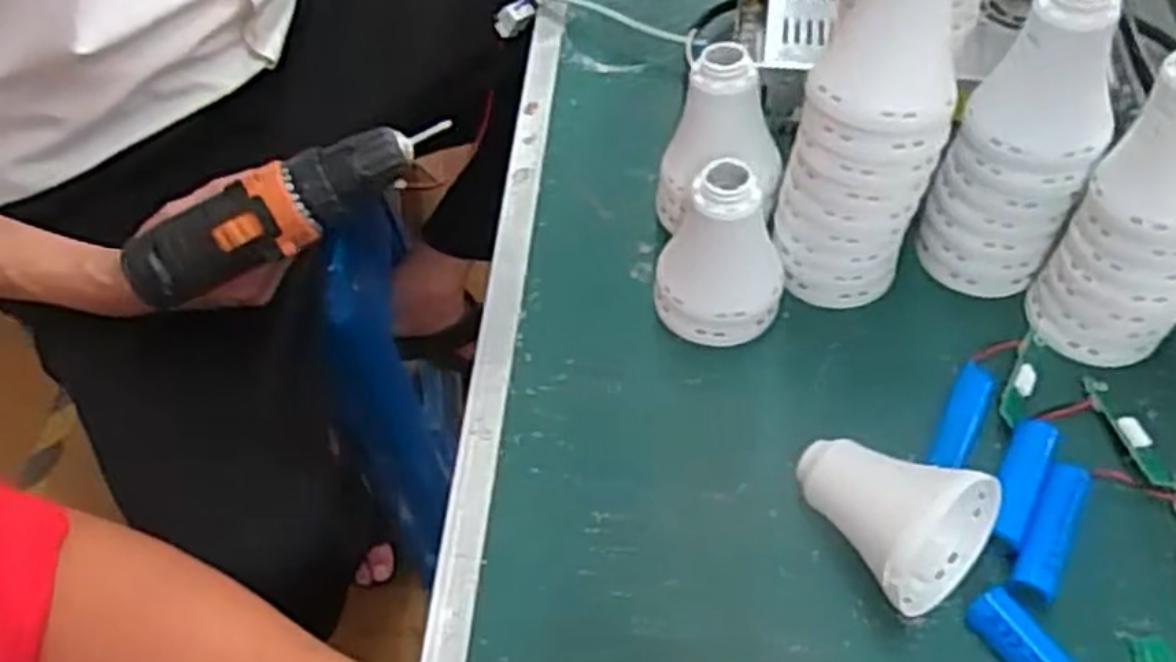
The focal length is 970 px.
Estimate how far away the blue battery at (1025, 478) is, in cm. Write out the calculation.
Opposite edges: (1044, 420), (999, 542)
Physical span ≈ 5.9 cm
Apparent span = √((1044 − 999)² + (542 − 420)²) = 130 px
Depth = focal length × physical span ÷ apparent span = 970 × 5.9 ÷ 130 = 44.0 cm
